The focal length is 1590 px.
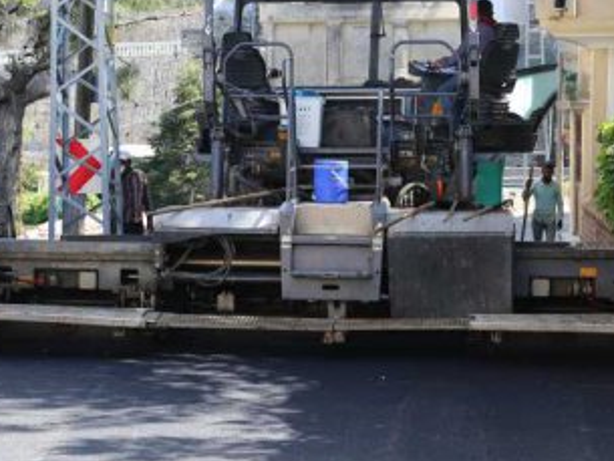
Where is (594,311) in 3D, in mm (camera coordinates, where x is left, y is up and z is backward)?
(-2247, -629, -12419)

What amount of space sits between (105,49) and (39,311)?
558 cm

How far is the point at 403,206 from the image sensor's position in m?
12.6

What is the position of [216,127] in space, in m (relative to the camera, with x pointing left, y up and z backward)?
(0.72, 0.82, -12.75)

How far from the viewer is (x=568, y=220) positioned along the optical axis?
3077 centimetres

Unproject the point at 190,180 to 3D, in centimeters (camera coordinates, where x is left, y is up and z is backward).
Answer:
(223, 96, -3053)

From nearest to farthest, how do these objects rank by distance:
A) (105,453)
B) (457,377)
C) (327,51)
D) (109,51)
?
(105,453), (457,377), (327,51), (109,51)

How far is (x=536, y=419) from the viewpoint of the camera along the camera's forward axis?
952 cm

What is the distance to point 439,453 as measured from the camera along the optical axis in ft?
27.9

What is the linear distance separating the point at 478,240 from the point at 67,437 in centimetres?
383

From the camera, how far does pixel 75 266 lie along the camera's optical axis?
12653 mm

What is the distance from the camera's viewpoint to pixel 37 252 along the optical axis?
12602 millimetres

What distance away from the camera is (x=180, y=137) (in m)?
31.8

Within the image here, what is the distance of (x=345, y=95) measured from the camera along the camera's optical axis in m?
12.9

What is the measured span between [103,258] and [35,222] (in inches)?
822

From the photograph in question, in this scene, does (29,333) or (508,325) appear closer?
(508,325)

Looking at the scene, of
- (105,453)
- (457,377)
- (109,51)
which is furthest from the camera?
(109,51)

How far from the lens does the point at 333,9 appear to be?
13.4m

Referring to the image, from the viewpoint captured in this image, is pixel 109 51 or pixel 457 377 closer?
pixel 457 377

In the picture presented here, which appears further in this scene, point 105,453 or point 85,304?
point 85,304

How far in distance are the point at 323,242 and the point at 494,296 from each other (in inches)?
51.9

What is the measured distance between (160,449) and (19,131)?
621 inches

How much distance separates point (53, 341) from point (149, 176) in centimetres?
1801
